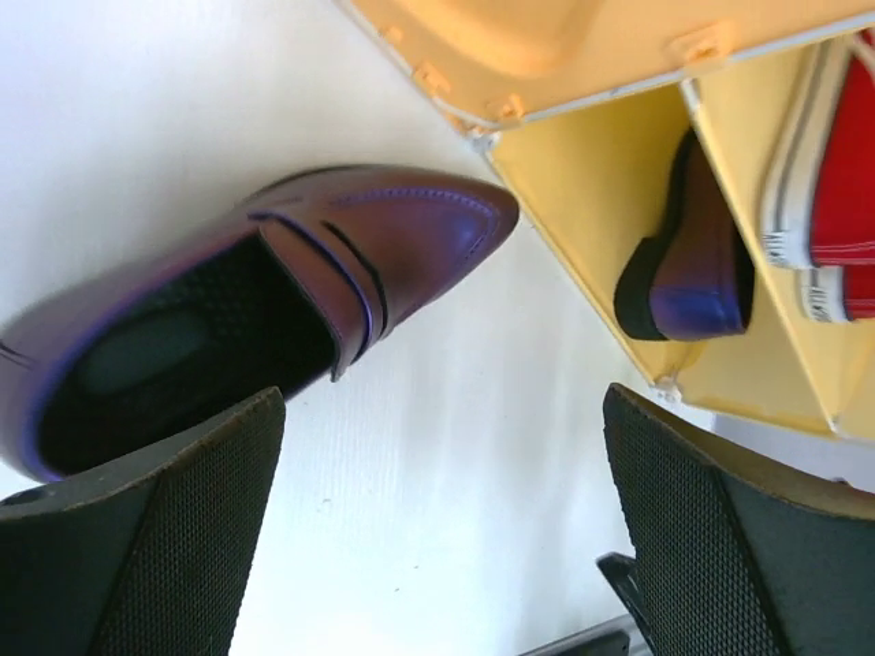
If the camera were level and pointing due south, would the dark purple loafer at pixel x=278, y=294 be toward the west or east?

east

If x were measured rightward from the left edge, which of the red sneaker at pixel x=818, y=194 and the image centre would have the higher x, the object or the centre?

the object

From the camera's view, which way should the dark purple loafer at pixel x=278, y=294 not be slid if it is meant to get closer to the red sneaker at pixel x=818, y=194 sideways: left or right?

left

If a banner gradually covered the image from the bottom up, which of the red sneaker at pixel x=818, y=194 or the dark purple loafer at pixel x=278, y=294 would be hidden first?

the dark purple loafer

